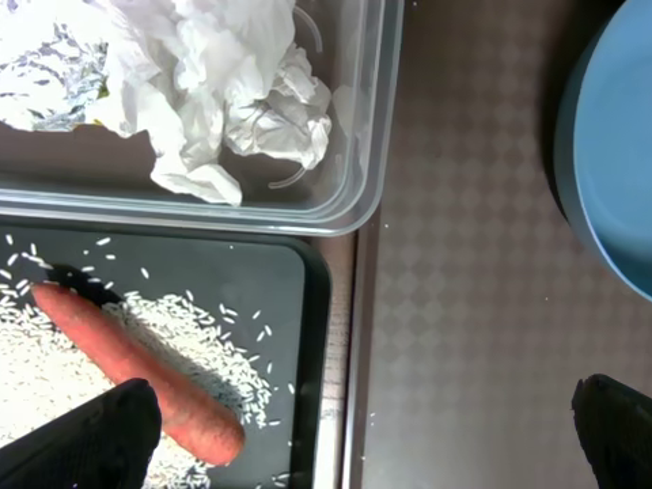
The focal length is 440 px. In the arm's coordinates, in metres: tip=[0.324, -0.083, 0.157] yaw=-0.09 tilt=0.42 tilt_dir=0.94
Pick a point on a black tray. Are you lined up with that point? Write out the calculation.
Black tray: pixel (256, 272)
Where the gripper would land: (298, 276)
Offset right in the picture ≈ -0.023 m
Offset up in the picture ≈ 0.003 m
Picture right, in the arm's axes = (cos(yaw), sin(yaw)) = (cos(-0.09), sin(-0.09)) = (0.996, -0.090)
Picture up, in the arm's axes = (-sin(yaw), cos(yaw)) = (0.090, 0.996)
Move = offset right × picture right + offset up × picture up = -0.023 × (0.996, -0.090) + 0.003 × (0.090, 0.996) = (-0.023, 0.005) m
Target = tip + move = (0.324, -0.083) + (-0.023, 0.005) = (0.301, -0.078) m
Length of the move = √((-0.023)² + 0.005²) = 0.024 m
Lined up (within 0.02 m)? 0.024 ≥ 0.02, so no
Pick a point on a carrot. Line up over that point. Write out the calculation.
Carrot: pixel (201, 425)
Where the gripper would land: (298, 276)
Offset right in the picture ≈ -0.052 m
Offset up in the picture ≈ -0.072 m
Picture right, in the arm's axes = (cos(yaw), sin(yaw)) = (cos(-0.09), sin(-0.09)) = (0.996, -0.090)
Picture up, in the arm's axes = (-sin(yaw), cos(yaw)) = (0.090, 0.996)
Move = offset right × picture right + offset up × picture up = -0.052 × (0.996, -0.090) + (-0.072) × (0.090, 0.996) = (-0.058, -0.067) m
Target = tip + move = (0.324, -0.083) + (-0.058, -0.067) = (0.266, -0.150) m
Length of the move = √((-0.058)² + (-0.067)²) = 0.089 m
Already lined up (within 0.02 m)? 0.089 ≥ 0.02, so no
